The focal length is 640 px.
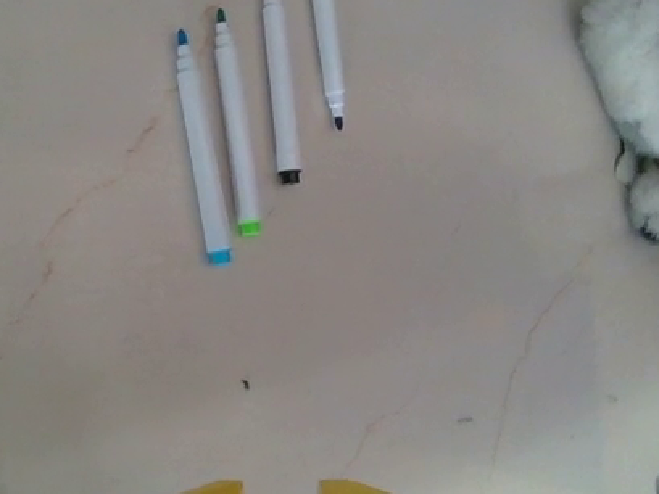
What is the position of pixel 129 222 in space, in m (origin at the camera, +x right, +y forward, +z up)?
(-0.071, 0.219, 0.009)

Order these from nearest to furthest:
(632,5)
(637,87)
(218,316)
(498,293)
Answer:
(218,316) → (498,293) → (632,5) → (637,87)

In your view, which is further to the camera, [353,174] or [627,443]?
[627,443]

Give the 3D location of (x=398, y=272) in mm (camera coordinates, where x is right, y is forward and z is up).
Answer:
(33, 313, -13)

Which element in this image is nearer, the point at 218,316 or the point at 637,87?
the point at 218,316

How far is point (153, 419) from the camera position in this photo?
22.0 cm

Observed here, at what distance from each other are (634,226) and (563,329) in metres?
0.123

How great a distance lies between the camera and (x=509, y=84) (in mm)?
388

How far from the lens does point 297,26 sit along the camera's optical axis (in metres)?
0.278

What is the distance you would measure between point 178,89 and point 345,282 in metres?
0.111

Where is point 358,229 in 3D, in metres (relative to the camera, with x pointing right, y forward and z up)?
(0.013, 0.296, 0.008)

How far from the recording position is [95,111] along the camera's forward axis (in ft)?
0.700

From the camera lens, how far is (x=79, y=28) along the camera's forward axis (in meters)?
0.212

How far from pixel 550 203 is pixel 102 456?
1.030 feet

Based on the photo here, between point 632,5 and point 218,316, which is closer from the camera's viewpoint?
point 218,316

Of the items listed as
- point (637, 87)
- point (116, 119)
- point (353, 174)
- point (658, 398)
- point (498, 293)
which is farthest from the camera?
point (658, 398)

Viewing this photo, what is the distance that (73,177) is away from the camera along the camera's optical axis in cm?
20.6

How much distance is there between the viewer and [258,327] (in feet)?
0.834

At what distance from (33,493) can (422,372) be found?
0.193m

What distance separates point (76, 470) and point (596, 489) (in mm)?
367

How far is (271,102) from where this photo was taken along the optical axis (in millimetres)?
265

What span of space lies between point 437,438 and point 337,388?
77 millimetres

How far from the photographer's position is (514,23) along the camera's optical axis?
0.396 metres
